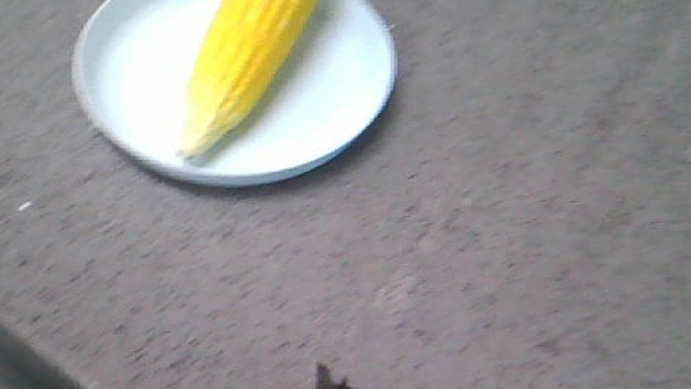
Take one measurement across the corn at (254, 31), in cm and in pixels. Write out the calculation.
True span ≈ 4.7 cm
Endpoints: (217, 13), (290, 49)
Span in the image = √((290 − 217)² + (49 − 13)²) = 81 px
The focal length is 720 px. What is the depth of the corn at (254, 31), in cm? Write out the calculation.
Depth = focal length × true span / span in the image = 720 × 4.7 / 81 = 41.8 cm
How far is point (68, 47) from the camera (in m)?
0.45
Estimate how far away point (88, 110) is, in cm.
40.1
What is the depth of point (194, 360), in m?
0.34
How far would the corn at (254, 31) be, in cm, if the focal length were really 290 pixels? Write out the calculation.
Depth = focal length × true span / span in the image = 290 × 4.7 / 81 = 16.8 cm
